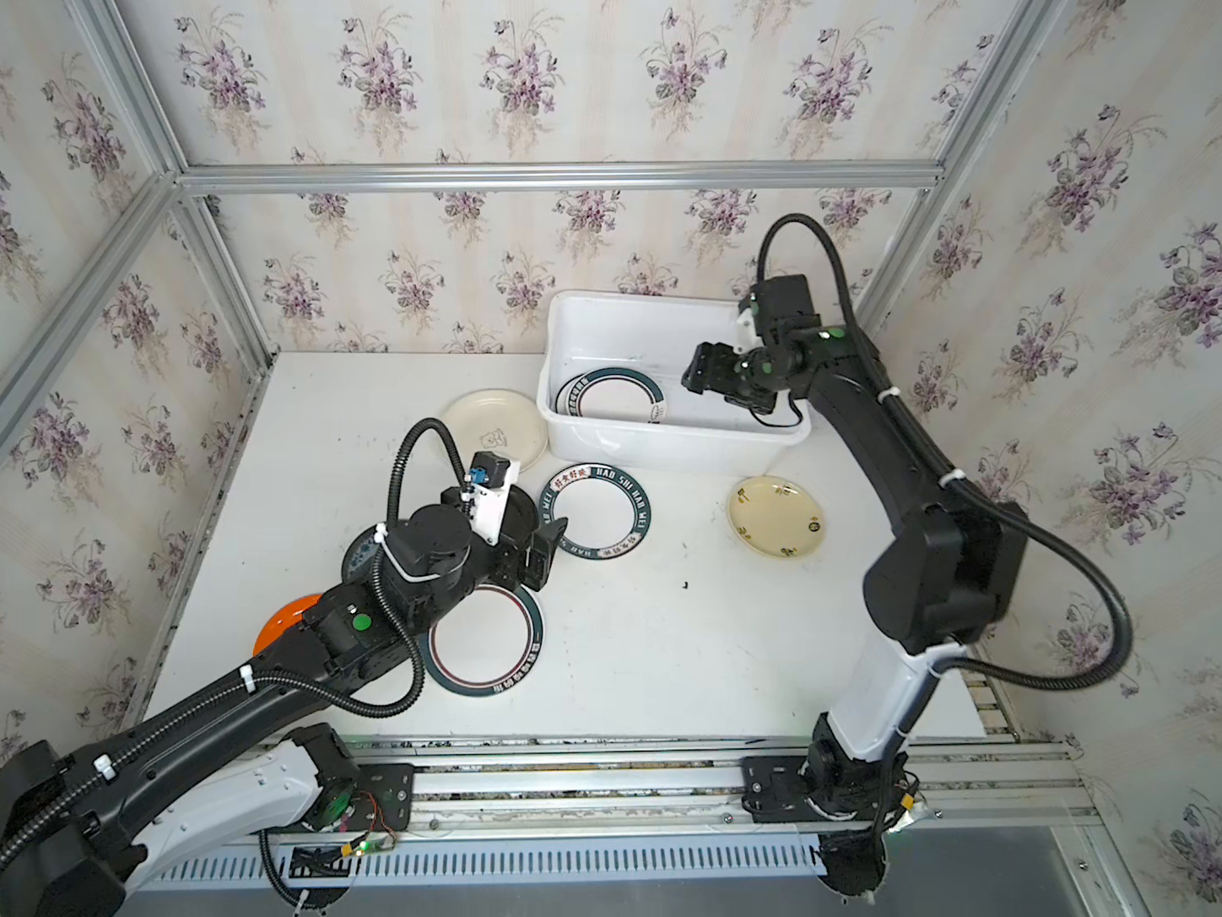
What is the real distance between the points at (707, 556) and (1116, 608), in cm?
57.0
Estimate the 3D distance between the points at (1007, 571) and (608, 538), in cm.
54.6
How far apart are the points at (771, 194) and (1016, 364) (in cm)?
45.1
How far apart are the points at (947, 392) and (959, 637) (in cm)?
61.6
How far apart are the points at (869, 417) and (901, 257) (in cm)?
69.3
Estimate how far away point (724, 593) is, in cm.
91.9
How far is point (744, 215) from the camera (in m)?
1.09
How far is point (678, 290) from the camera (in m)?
1.20
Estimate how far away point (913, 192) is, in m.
1.03
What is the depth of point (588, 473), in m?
1.04
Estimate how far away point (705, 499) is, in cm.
101.6
